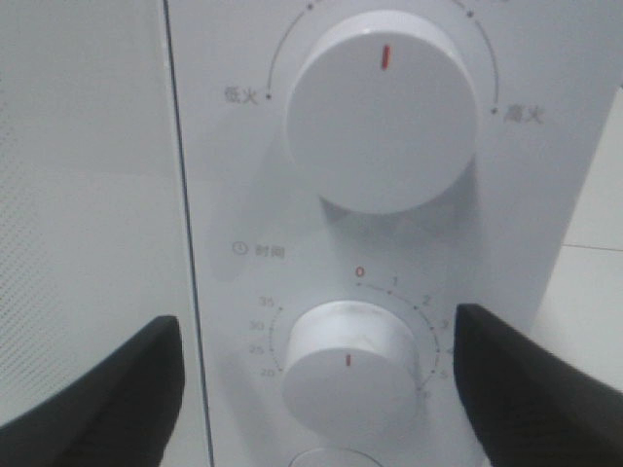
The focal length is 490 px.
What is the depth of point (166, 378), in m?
0.109
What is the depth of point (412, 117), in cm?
8.8
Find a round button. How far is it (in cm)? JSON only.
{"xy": [382, 124], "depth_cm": 8.9}
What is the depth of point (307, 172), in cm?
9.7
